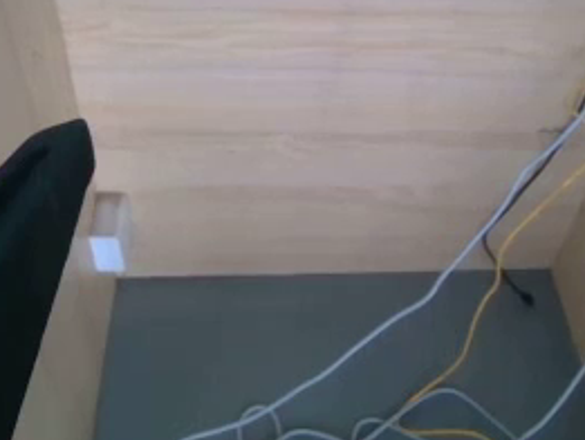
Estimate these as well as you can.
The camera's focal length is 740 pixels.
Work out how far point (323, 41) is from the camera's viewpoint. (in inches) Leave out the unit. 33.9
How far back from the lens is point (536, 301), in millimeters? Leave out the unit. 1170
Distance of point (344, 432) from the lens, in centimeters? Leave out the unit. 105.0
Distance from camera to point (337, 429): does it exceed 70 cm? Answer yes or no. yes
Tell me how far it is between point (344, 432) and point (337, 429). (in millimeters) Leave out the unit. 10
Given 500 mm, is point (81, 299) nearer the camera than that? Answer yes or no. no
